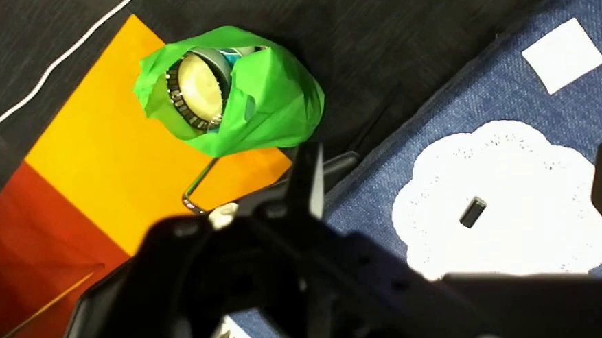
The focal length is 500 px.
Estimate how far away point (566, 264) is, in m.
0.59
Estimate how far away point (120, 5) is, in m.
1.36
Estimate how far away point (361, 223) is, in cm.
61.1
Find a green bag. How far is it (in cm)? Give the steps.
Location: (273, 109)
Endpoints: (140, 103), (313, 78)
Apparent size = √((313 - 140)² + (103 - 78)²) = 175 px
Physical size ≈ 39.5 cm
Distance from the camera = focal length × physical size / apparent size = 500 × 39.5 / 175 = 112.9 cm
